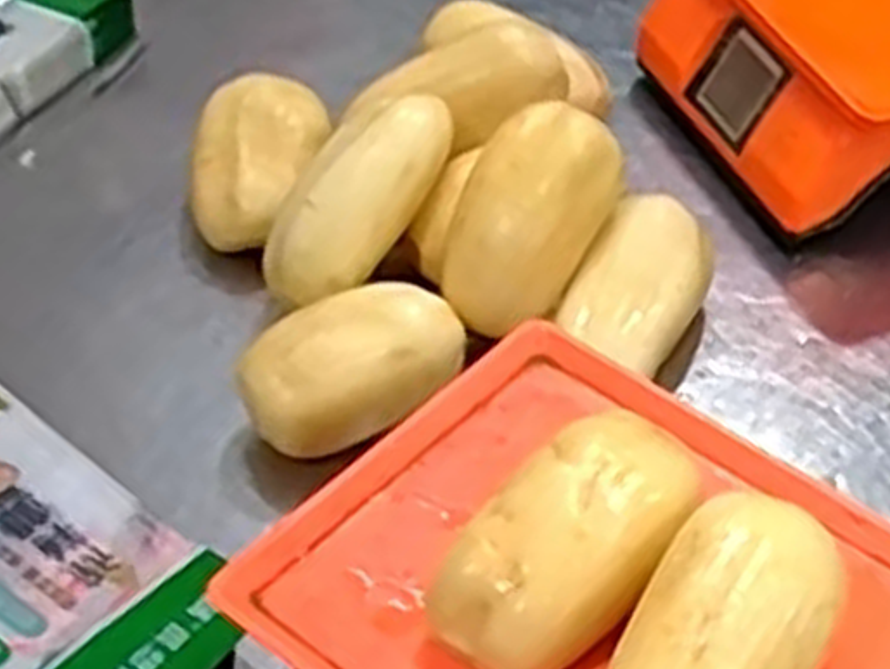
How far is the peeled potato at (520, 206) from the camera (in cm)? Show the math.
Endpoints: (600, 120), (470, 333)
Physical size ≈ 15.8 cm
Size in pixels = √((600 − 470)² + (333 − 120)²) = 250 px
Focal length ≈ 1370 px
Distance from the camera = focal length × physical size ÷ size in pixels = 1370 × 15.8 ÷ 250 = 86.6 cm
